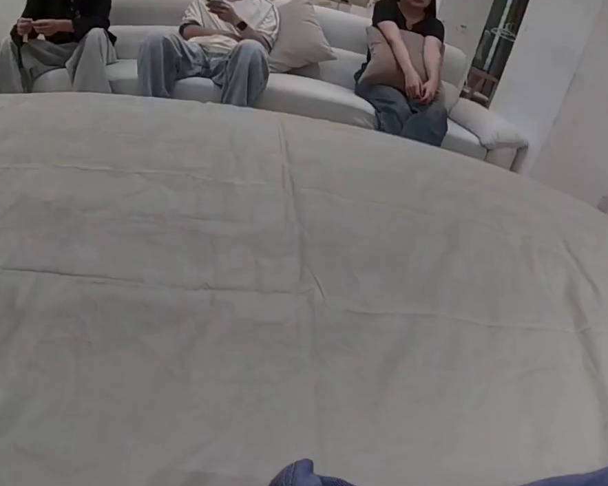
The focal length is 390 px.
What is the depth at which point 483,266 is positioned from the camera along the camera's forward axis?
42.0cm

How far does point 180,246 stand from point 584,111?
1.927 meters

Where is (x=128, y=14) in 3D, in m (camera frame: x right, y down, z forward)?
(-0.956, -1.342, 1.872)

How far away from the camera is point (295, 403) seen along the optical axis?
0.716ft

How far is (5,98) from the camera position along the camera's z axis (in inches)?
27.37

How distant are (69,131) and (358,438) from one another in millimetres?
581

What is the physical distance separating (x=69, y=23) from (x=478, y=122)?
1.923 metres

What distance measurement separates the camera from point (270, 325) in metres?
0.268

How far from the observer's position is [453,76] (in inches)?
83.00

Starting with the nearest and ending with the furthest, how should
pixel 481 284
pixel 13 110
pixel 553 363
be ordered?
pixel 553 363 → pixel 481 284 → pixel 13 110

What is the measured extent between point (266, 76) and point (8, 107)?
1.034 metres

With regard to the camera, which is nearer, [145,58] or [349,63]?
[145,58]

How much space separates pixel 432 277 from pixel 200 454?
27.6cm

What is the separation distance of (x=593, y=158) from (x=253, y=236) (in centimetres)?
198.4

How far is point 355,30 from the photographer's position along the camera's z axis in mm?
1960

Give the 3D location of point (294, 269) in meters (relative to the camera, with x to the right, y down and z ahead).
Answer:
(-0.008, 0.022, 0.329)

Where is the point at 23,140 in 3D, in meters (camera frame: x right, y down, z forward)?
(-0.407, -0.173, 0.478)

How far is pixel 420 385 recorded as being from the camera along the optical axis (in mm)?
251

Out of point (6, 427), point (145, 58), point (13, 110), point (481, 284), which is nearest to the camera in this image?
point (6, 427)

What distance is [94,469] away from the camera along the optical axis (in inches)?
6.12

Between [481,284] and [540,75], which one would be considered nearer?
[481,284]

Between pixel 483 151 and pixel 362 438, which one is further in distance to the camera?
pixel 483 151

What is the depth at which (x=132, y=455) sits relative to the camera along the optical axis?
0.551ft
